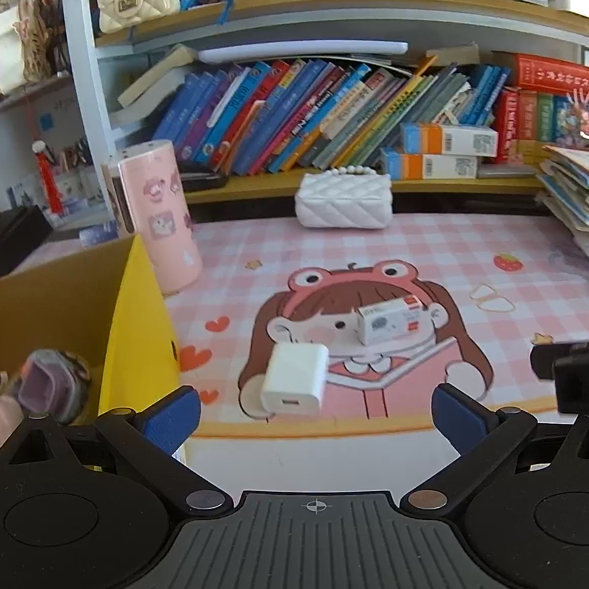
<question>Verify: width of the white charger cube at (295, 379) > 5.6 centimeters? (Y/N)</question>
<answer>N</answer>
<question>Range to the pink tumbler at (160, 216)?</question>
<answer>Estimated at 35.5 centimeters.</answer>
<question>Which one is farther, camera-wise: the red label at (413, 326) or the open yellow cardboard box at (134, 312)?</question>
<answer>The red label.</answer>
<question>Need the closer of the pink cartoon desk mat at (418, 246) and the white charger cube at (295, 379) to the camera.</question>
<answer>The white charger cube is the nearer one.</answer>
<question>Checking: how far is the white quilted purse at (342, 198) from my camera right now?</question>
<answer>The camera is 45.4 centimeters from the white quilted purse at (342, 198).</answer>
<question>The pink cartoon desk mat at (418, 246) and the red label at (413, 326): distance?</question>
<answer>approx 16.1 centimeters</answer>
